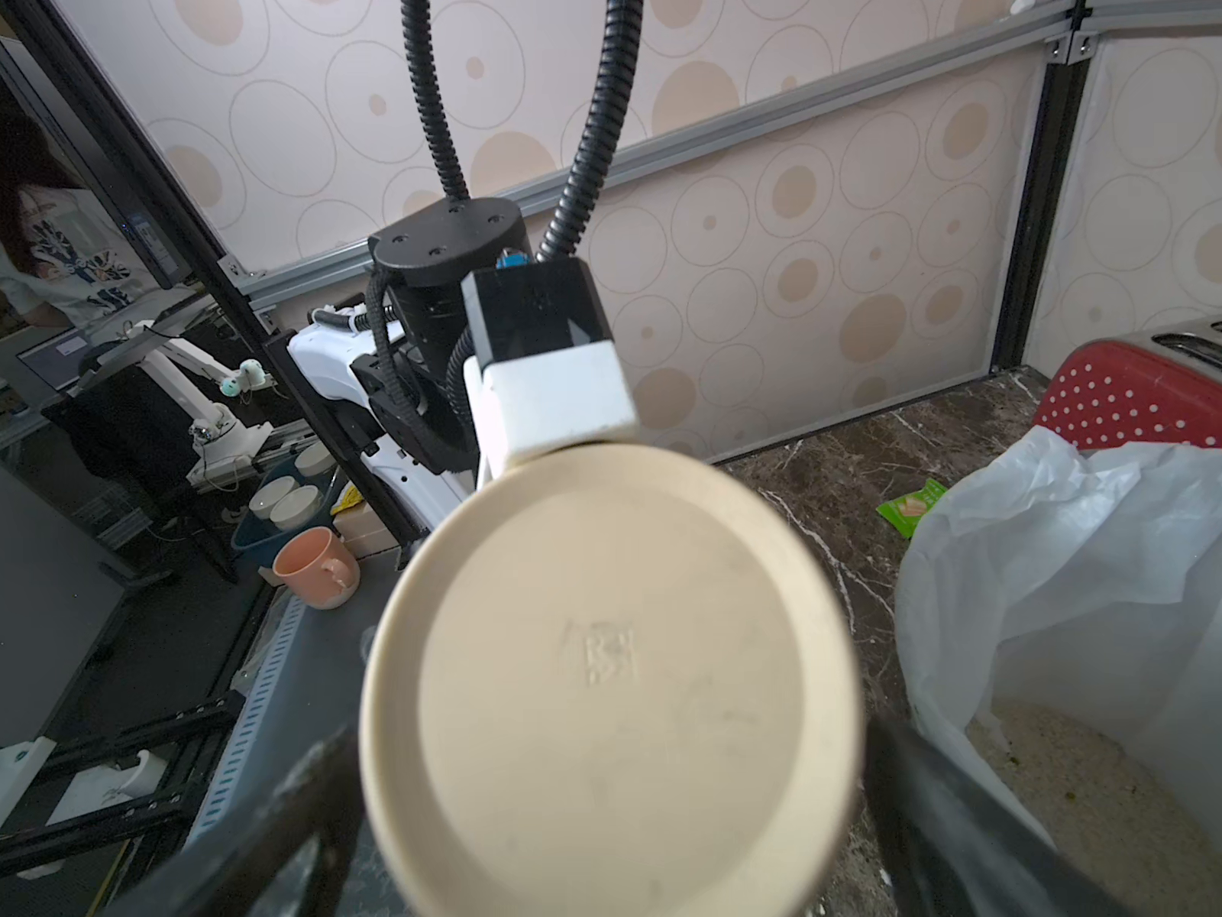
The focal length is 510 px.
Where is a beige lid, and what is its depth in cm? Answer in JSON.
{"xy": [612, 692], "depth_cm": 8.0}
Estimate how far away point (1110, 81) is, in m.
0.584
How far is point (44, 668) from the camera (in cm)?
191.4
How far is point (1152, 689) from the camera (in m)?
0.354
